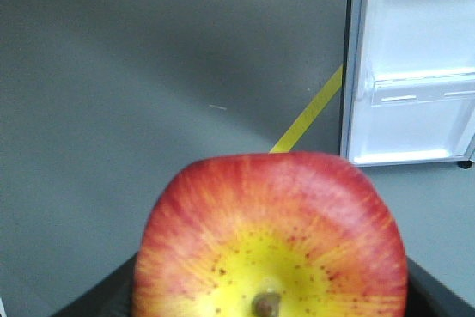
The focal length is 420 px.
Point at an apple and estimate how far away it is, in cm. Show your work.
Location: (270, 283)
Edges: (135, 274), (406, 274)
Apparent span = 406 - 135 = 271 px
Real span ≈ 6.3 cm
Depth = focal length * real span / apparent span = 420 * 6.3 / 271 = 9.8 cm
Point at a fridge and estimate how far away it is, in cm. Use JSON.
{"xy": [447, 70], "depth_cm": 94.6}
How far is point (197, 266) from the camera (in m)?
0.10
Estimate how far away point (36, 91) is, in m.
1.69
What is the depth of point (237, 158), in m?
0.12
